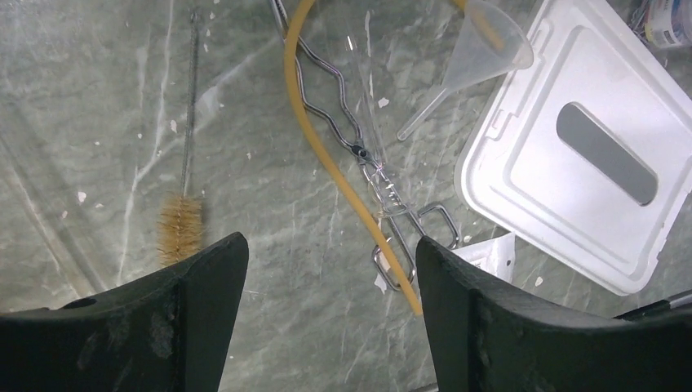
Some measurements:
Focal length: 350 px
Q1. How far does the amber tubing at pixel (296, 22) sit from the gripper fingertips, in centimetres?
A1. 15.2

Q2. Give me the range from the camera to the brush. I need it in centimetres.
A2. 21.6

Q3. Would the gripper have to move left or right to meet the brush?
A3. left

